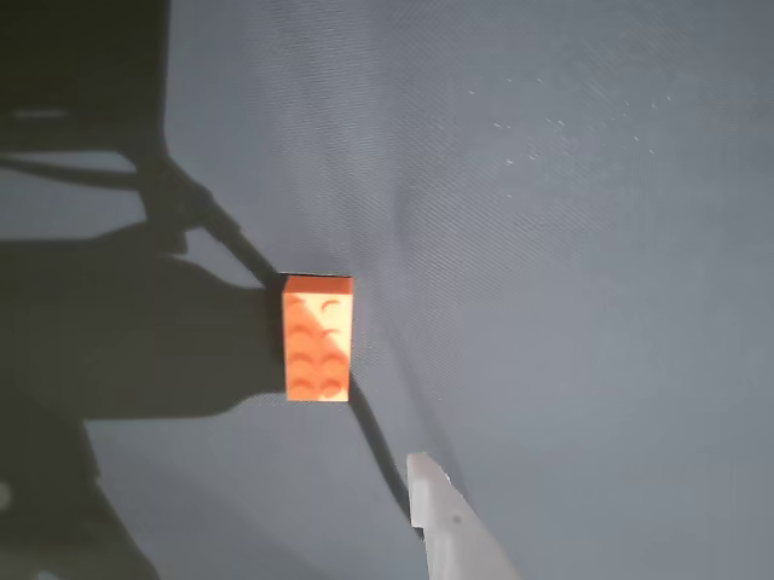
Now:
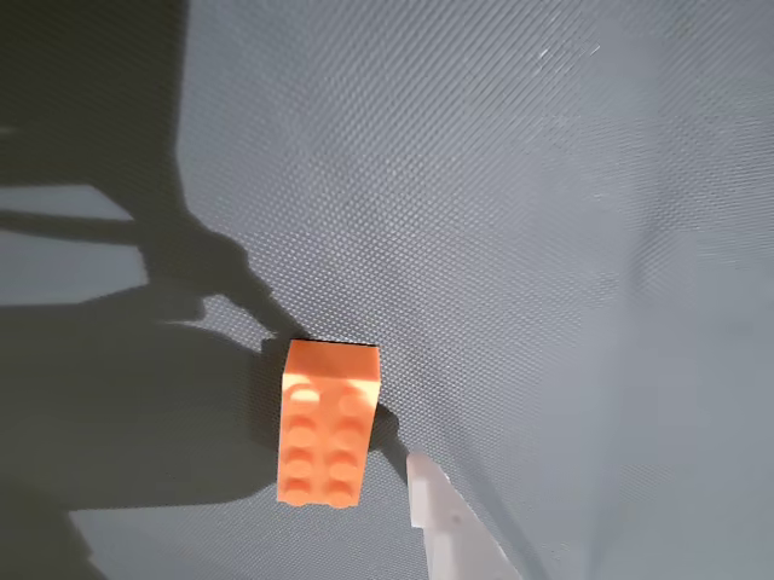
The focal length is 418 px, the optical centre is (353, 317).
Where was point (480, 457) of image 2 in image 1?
[397, 410]
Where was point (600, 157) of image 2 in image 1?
[478, 173]
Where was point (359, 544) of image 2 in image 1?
[297, 485]
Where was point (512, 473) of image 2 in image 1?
[423, 426]
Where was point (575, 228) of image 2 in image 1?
[463, 225]
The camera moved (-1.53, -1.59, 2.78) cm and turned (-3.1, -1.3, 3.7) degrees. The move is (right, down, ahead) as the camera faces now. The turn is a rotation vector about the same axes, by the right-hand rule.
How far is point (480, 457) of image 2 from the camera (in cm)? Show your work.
Match in image 1: (397, 410)
Lens distortion: small
Corrected for the turn = (397, 410) rotated by (3.1, 1.3, -3.7) degrees = (411, 383)
Parallax in y = 383 - 457 = -74 px
Pixels from centre = 383 - 317 = 66 px
Depth = (focal length * move down - pixels from centre * move ahead) / parallax = (418 * (-1.59) - 66 * 2.78) / (-74) = (-664.62 - 183.48) / (-74) = -848.1 / (-74) = 11.5 cm
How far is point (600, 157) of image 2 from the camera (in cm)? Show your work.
Match in image 1: (478, 173)
Lens distortion: small
Corrected for the turn = (478, 173) rotated by (3.1, 1.3, -3.7) degrees = (481, 138)
Parallax in x = 481 - 600 = -119 px
Pixels from centre = 481 - 353 = 128 px
Depth = (focal length * move right - pixels from centre * move ahead) / parallax = (418 * (-1.53) - 128 * 2.78) / (-119) = (-639.54 - 355.84) / (-119) = -995.38 / (-119) = 8.4 cm
